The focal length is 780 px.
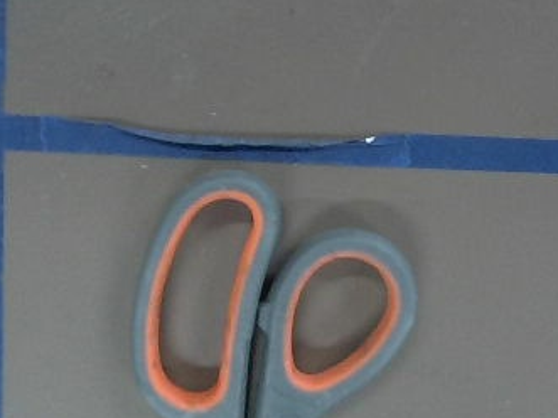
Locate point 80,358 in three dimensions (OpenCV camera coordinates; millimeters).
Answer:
(-58, 43, 227)

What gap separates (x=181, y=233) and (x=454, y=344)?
0.087 meters

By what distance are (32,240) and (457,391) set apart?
13.2 centimetres

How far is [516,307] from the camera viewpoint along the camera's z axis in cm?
23.2

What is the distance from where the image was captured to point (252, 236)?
222mm

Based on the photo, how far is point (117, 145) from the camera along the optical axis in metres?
0.220

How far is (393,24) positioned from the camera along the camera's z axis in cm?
22.1

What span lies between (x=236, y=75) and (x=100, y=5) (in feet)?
0.136

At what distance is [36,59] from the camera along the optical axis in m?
0.216

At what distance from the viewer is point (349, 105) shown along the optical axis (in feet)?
0.731

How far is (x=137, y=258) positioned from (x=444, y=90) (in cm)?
10.0

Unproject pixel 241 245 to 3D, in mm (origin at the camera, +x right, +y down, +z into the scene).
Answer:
(-11, 10, 225)

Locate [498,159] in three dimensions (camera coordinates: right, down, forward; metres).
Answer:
(0.063, -0.014, 0.227)

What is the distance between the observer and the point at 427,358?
233 mm

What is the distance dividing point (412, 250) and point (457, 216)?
16mm

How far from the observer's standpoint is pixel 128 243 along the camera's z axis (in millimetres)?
224

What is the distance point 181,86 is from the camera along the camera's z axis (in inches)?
8.64
